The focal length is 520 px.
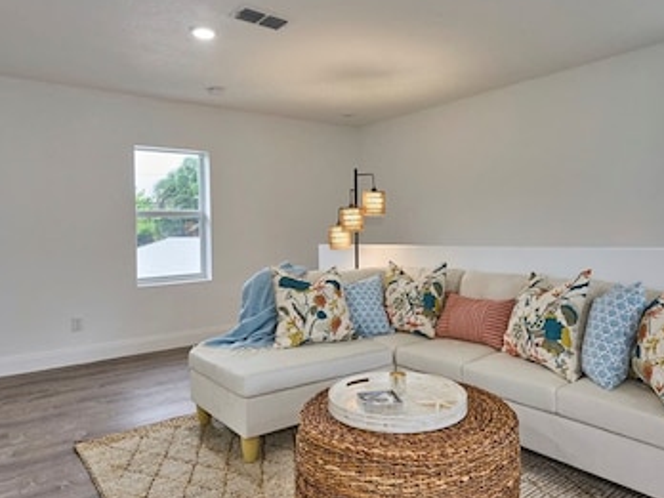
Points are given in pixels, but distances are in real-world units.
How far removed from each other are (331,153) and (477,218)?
7.04 ft

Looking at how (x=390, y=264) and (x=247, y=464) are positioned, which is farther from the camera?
(x=390, y=264)

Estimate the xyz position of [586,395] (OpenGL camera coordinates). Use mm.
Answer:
(1119, -632, -2252)

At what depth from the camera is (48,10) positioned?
298 centimetres

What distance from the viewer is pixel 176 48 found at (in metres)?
3.59

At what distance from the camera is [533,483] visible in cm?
242

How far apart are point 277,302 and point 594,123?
282 cm

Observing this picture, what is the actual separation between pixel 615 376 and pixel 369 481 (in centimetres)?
130

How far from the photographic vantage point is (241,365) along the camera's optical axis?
282 cm

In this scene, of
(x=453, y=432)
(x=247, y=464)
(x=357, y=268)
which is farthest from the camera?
(x=357, y=268)

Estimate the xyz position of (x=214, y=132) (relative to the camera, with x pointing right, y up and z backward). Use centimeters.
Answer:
(-122, 125, -543)

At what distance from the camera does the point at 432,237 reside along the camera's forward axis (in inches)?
217

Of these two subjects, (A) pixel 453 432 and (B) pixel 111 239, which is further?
(B) pixel 111 239

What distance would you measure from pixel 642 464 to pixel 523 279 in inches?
49.1

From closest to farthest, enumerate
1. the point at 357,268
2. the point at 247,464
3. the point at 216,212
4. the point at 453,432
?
the point at 453,432 → the point at 247,464 → the point at 357,268 → the point at 216,212

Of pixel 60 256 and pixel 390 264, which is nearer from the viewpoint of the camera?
pixel 390 264

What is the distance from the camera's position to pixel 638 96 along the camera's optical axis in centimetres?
357

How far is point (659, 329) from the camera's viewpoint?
7.12 feet

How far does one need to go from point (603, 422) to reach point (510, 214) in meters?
2.72

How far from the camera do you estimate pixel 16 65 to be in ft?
13.3

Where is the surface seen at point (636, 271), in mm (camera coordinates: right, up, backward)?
(1668, -118, -2730)

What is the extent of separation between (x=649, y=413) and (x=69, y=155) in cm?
470

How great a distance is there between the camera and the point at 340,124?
6.28 meters
